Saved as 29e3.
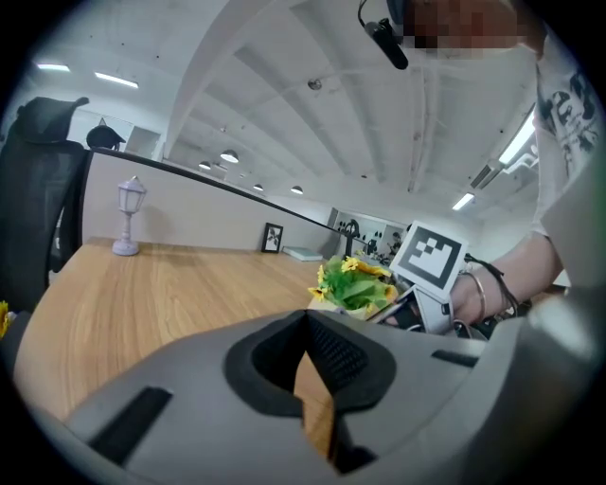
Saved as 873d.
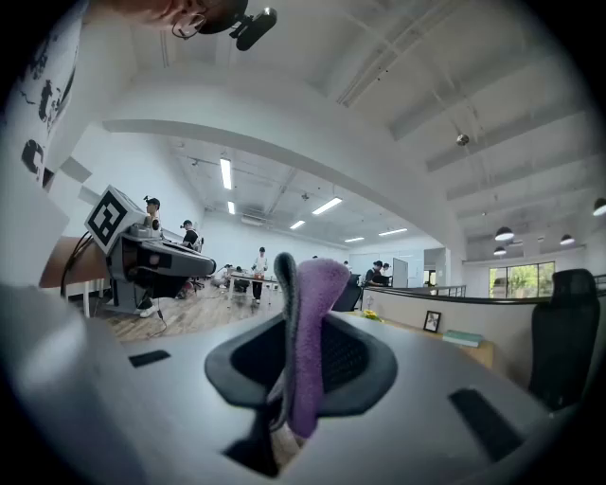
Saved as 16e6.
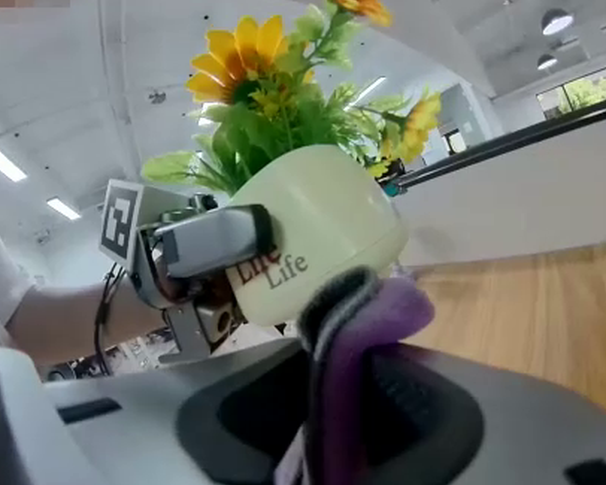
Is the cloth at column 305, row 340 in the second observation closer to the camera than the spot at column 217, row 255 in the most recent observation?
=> yes
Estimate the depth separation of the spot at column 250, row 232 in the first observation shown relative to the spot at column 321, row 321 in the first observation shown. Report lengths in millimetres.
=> 550mm
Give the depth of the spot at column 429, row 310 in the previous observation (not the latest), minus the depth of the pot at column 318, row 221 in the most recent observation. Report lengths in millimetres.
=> 550mm
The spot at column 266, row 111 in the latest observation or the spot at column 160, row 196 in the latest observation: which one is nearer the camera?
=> the spot at column 266, row 111 in the latest observation
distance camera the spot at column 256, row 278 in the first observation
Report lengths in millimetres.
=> 399mm
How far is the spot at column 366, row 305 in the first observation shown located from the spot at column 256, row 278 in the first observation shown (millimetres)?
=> 304mm
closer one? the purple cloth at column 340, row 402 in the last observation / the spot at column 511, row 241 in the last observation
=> the purple cloth at column 340, row 402 in the last observation
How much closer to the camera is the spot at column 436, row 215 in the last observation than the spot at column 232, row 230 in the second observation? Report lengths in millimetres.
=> 4295mm
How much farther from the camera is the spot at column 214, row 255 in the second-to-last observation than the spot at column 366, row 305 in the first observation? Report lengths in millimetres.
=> 4272mm
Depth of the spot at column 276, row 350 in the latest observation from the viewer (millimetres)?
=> 92mm
